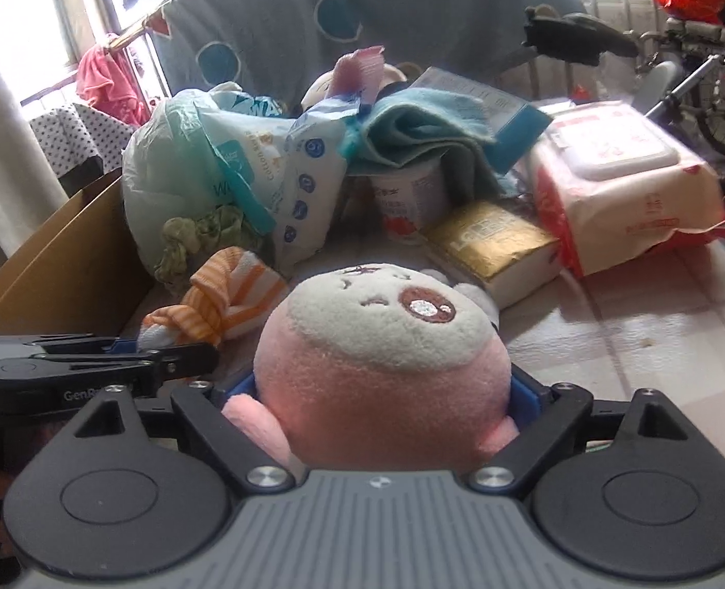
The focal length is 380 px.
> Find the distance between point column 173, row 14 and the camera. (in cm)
Approximately 120.3 cm
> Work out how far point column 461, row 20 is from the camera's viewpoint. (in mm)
Approximately 1095 mm
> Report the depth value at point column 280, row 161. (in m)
Approximately 0.294 m
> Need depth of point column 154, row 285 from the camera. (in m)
Approximately 0.408 m
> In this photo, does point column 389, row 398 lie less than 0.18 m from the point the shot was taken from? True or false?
True
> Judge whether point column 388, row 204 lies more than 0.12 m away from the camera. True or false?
True
